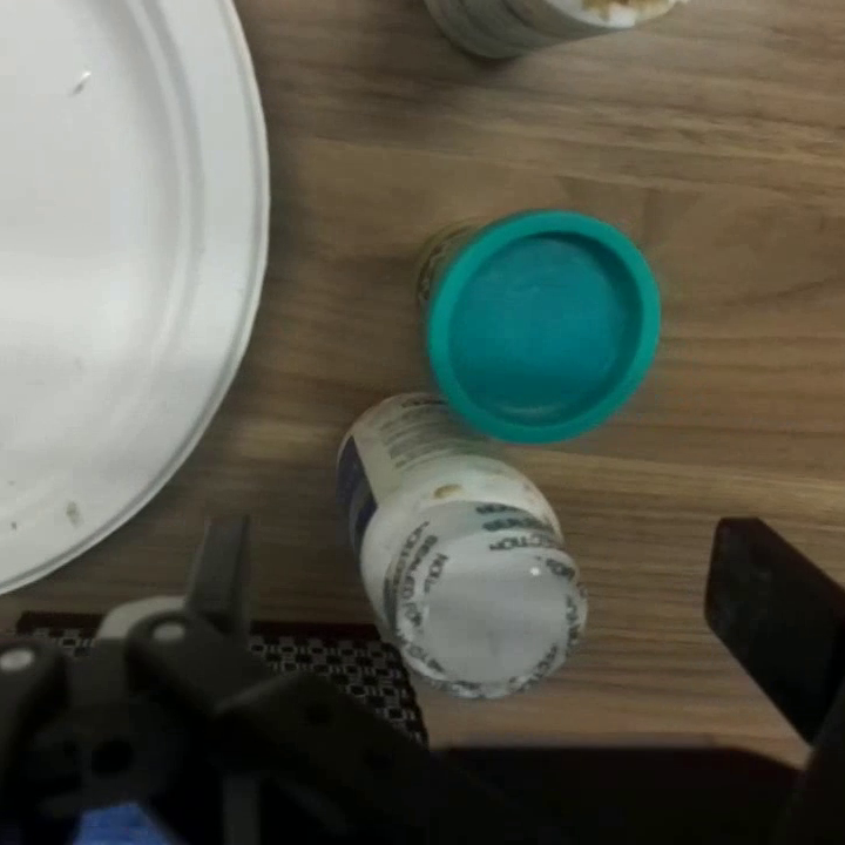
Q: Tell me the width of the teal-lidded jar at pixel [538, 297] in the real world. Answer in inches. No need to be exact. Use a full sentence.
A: The teal-lidded jar at pixel [538, 297] has a width of 2 inches.
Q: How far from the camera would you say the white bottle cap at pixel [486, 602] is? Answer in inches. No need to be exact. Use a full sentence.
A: The range from the camera to the white bottle cap at pixel [486, 602] is 7 inches.
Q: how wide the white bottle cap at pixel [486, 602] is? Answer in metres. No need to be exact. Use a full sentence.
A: A gripper closing on the white bottle cap at pixel [486, 602] needs an opening of about 0.04 metres.
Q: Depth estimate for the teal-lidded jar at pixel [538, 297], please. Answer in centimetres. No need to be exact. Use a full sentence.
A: The depth of the teal-lidded jar at pixel [538, 297] is 19 centimetres.
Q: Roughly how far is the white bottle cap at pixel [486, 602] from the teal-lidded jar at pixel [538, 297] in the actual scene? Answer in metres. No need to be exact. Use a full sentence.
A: Taking depth into account, the white bottle cap at pixel [486, 602] and the teal-lidded jar at pixel [538, 297] are 0.07 metres apart.
